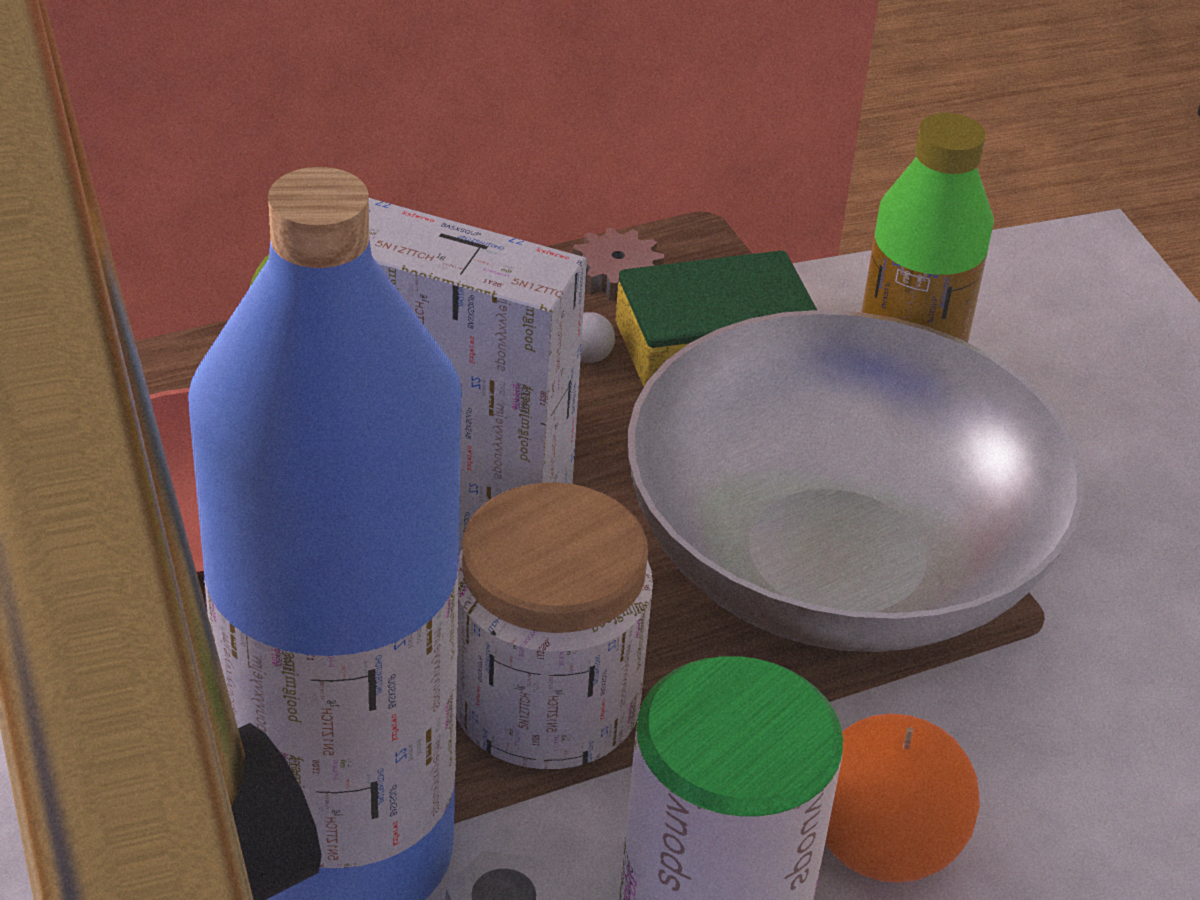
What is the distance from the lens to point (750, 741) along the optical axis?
77.9 centimetres

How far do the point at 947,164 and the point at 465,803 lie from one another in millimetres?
358

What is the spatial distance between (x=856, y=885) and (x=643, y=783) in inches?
5.28

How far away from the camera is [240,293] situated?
4.880ft

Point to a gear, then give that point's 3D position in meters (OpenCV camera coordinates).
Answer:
[614, 258], at (0.008, -0.099, 1.144)

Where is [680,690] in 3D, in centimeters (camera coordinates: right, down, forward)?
(2.9, 8.7, 79.5)

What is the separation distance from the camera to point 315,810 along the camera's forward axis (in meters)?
0.790

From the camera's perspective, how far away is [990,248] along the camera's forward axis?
1.192m

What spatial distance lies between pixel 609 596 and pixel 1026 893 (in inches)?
8.10

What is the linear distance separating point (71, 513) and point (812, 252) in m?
1.221

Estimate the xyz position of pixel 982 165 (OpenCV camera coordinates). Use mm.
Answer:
(414, -308, 2388)

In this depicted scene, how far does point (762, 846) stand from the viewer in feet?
2.536

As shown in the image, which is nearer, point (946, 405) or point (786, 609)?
point (786, 609)

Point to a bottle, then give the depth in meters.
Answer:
[337, 540], 0.700 meters

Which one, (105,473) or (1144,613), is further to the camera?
(1144,613)

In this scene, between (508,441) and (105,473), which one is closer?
(105,473)

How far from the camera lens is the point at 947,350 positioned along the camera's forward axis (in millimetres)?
1029

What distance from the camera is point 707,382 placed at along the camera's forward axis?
1.025 metres

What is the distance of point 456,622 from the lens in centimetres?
78.1
